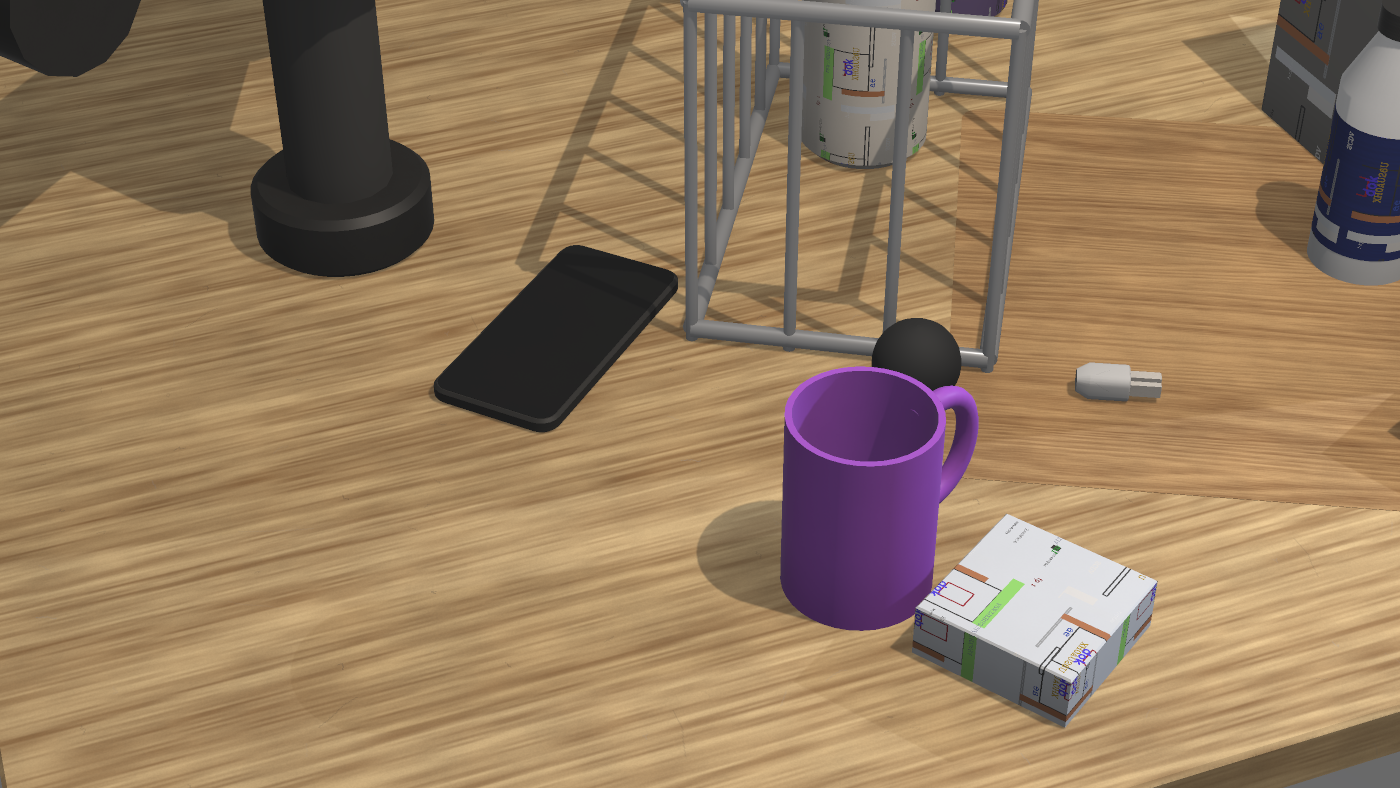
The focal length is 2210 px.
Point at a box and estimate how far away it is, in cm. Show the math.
Pixel: (1034, 618)
Endpoints: (948, 574), (1121, 659)
Size in the image = √((1121 − 948)² + (659 − 574)²) = 193 px
True size ≈ 7.9 cm
Depth = focal length × true size ÷ size in the image = 2210 × 7.9 ÷ 193 = 90.5 cm
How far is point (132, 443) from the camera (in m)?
1.042
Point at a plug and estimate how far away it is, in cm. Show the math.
Pixel: (1116, 382)
Endpoints: (1075, 379), (1161, 385)
Size in the image = √((1161 − 1075)² + (385 − 379)²) = 86 px
True size ≈ 4.1 cm
Depth = focal length × true size ÷ size in the image = 2210 × 4.1 ÷ 86 = 105.4 cm
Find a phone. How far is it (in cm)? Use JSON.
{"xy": [556, 338], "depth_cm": 109.3}
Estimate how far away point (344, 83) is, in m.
1.102
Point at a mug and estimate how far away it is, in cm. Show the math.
Pixel: (863, 508)
Endpoints: (831, 626), (893, 371)
Size in the image = √((893 − 831)² + (626 − 371)²) = 262 px
True size ≈ 11.1 cm
Depth = focal length × true size ÷ size in the image = 2210 × 11.1 ÷ 262 = 93.6 cm
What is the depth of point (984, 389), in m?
1.073
